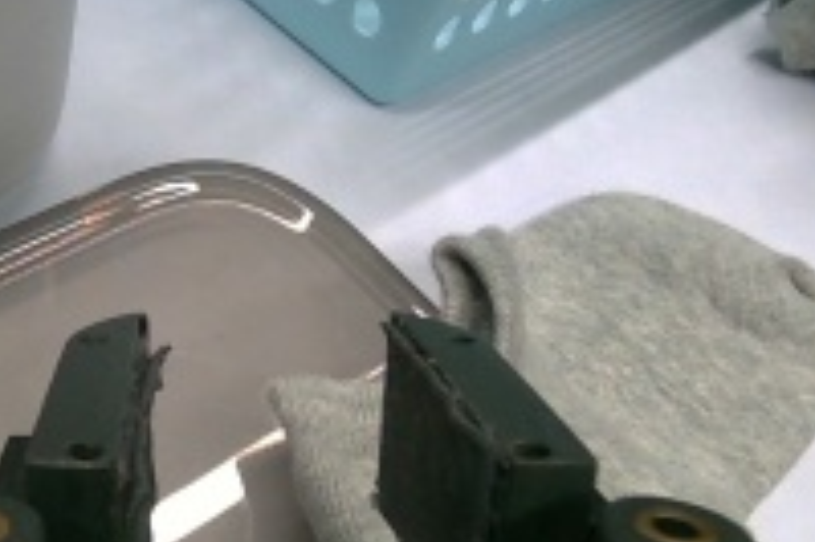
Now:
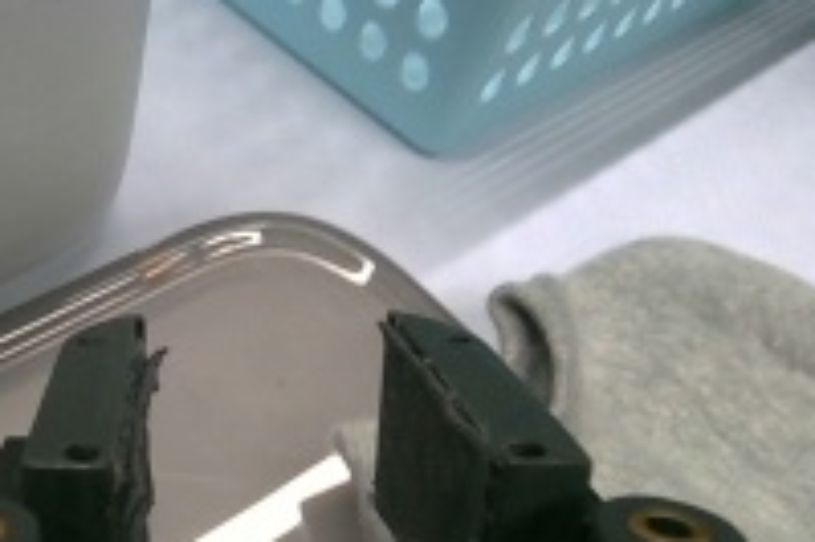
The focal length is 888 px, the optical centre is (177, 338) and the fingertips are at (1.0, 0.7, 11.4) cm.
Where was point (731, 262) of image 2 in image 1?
[680, 219]
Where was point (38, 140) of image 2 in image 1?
out of view
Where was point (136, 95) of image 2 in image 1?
[71, 32]
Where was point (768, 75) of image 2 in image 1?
[725, 30]
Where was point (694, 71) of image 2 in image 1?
[652, 25]
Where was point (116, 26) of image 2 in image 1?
out of view
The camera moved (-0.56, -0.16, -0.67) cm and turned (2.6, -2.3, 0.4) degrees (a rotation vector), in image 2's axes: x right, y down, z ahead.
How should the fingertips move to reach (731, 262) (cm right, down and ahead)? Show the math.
Match in image 1: (680, 219)
Lens distortion: small
Corrected for the turn = (680, 219) rotated by (-2.6, 2.3, -0.4) degrees = (725, 254)
Disparity in y = 254 - 262 = -8 px, too small to triangulate
Estimated depth ~ 21.4 cm
Right of the camera ~ 13.5 cm
Down from the camera ~ -1.8 cm
Offset = (right, down, depth) - fingertips = (13.5, -1.8, 21.4) - (1.0, 0.7, 11.4) = (12.5, -2.5, 10.0) cm
Is that point where the fingertips would close? no
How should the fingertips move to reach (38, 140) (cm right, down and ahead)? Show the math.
Match in image 1: out of view, so can't triangulate
Estimated depth ~ 16.5 cm
Right of the camera = (x - centre x) * depth / focal length = (38 - 177) * 16.5 / 888 = -2.6 cm
Down from the camera = (y - centre y) * depth / focal length = (140 - 338) * 16.5 / 888 = -3.7 cm
Offset = (right, down, depth) - fingertips = (-2.6, -3.7, 16.5) - (1.0, 0.7, 11.4) = (-3.6, -4.4, 5.1) cm
Is that point where the fingertips would close? no
